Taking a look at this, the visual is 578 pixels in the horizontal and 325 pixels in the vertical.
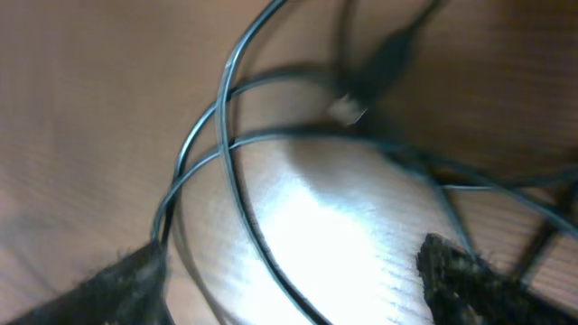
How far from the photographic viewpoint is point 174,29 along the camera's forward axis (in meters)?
0.167

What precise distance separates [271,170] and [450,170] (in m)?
0.086

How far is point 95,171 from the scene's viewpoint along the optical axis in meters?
0.201

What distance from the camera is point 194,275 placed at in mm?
184

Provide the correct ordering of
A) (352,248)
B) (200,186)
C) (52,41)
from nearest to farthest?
1. (352,248)
2. (200,186)
3. (52,41)

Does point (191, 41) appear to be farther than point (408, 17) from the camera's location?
Yes

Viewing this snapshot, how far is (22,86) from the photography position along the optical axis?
213 mm

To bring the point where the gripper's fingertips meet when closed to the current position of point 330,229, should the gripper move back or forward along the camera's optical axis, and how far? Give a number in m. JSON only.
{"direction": "forward", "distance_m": 0.057}

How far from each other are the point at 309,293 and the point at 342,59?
12.4 centimetres

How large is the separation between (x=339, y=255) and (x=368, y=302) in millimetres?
29

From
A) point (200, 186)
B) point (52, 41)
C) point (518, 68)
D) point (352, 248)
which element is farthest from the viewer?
point (52, 41)

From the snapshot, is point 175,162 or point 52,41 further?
point 52,41

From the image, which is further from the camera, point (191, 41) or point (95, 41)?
point (95, 41)

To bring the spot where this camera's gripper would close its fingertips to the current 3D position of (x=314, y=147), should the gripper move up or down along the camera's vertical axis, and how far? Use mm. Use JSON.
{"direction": "up", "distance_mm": 42}

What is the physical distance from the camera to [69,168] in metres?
0.209

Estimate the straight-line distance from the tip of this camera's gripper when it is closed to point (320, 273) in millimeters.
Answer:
69

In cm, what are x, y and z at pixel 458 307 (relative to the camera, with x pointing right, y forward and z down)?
(4.7, 8.0, 4.0)

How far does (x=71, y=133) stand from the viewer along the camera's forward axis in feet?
0.667

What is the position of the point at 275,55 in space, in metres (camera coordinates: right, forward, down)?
(-0.006, 0.150, -0.054)

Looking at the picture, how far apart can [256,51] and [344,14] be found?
0.047m

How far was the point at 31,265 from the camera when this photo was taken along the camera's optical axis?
237mm

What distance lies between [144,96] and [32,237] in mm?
163

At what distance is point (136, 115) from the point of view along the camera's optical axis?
0.183 metres

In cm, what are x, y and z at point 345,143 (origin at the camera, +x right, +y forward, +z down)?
(2.9, 14.4, -0.9)

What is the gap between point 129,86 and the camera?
0.597 ft

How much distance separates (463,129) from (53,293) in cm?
31.0

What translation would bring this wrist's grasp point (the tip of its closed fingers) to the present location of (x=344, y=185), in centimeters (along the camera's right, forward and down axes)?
(2.9, 5.2, -2.3)
